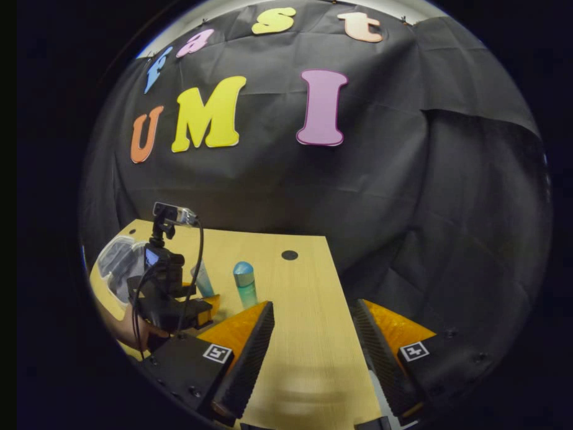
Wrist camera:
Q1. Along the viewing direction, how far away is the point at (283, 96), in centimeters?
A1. Somewhere near 62.5 cm.

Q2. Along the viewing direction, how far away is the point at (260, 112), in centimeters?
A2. Somewhere near 65.3 cm.

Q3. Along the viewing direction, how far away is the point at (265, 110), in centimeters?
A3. Somewhere near 64.8 cm.

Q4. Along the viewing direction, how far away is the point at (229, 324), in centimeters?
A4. Somewhere near 10.7 cm.

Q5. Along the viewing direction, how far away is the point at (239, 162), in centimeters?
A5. Somewhere near 72.6 cm.

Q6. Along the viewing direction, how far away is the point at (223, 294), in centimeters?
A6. Somewhere near 48.9 cm.

